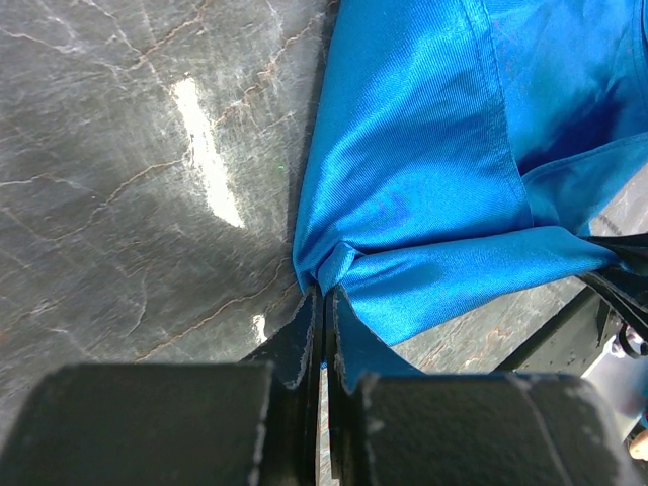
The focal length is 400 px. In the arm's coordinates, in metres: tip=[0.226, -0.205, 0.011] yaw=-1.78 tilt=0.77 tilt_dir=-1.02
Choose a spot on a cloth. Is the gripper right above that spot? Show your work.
Cloth: pixel (480, 127)
Spot straight below the gripper: (315, 287)
Offset right in the picture: about 0.081 m
Offset up in the picture: about 0.056 m
Picture right, in the arm's axes = (cos(yaw), sin(yaw)) = (cos(-1.78), sin(-1.78)) = (-0.208, -0.978)
Picture up, in the arm's axes = (-sin(yaw), cos(yaw)) = (0.978, -0.208)
Move = offset right * picture right + offset up * picture up = 0.081 * (-0.208, -0.978) + 0.056 * (0.978, -0.208) = (0.038, -0.091) m
New position = tip + move = (0.226, -0.205) + (0.038, -0.091) = (0.264, -0.296) m
Distance to move = sqrt(0.038^2 + (-0.091)^2) = 0.099 m
Lined up (within 0.02 m)? 0.099 >= 0.02, so no
